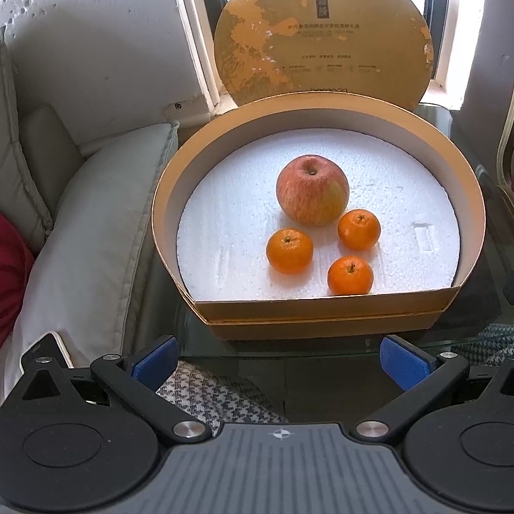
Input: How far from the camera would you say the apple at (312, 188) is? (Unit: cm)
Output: 31.6
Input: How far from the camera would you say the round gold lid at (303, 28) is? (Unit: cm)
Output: 39.8
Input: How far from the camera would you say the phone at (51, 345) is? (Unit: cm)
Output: 31.0
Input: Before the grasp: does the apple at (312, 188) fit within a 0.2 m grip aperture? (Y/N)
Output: Y
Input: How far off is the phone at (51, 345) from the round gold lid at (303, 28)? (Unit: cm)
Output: 59.1
